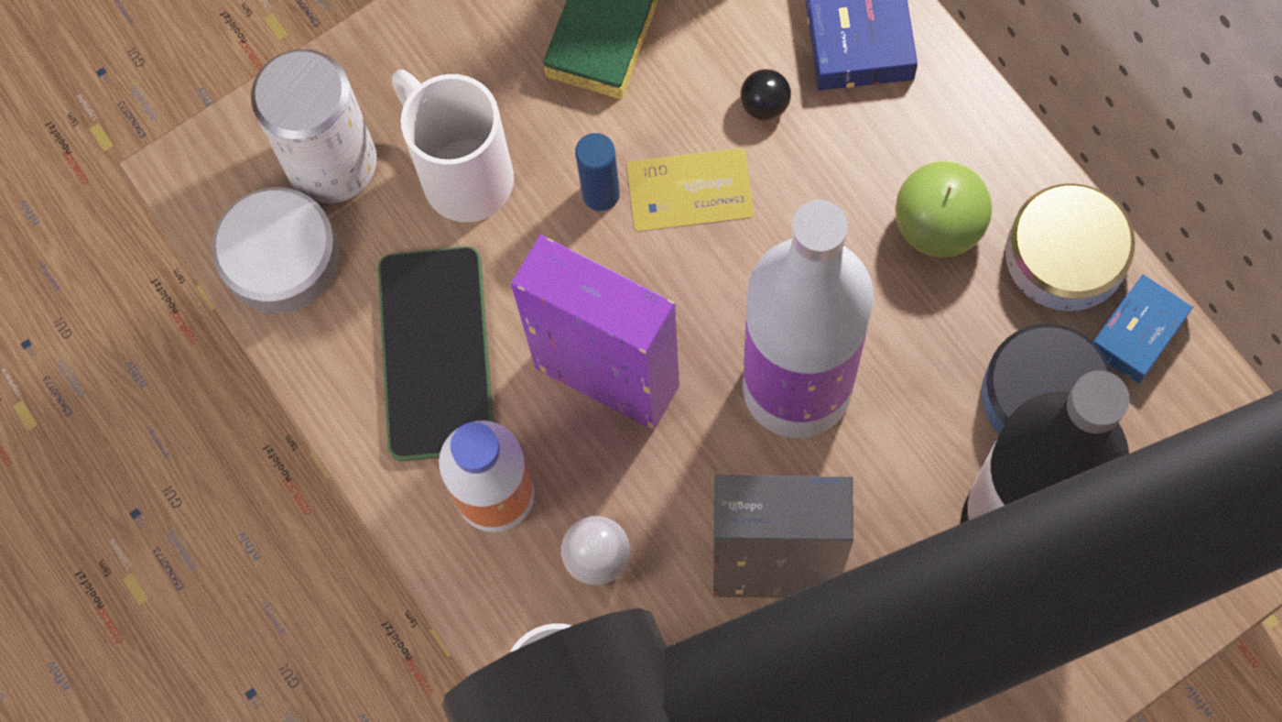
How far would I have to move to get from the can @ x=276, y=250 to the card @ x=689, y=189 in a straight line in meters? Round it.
0.3 m.
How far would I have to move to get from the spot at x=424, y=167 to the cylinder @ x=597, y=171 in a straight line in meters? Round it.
0.1 m.
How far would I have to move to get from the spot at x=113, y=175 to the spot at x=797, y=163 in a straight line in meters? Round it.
1.1 m.
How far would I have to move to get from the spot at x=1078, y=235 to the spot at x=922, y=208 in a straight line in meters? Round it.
0.1 m.
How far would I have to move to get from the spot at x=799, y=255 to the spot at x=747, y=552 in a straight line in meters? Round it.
0.2 m.
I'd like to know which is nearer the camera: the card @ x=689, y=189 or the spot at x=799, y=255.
The spot at x=799, y=255.
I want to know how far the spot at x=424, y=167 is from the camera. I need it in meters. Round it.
1.3 m.
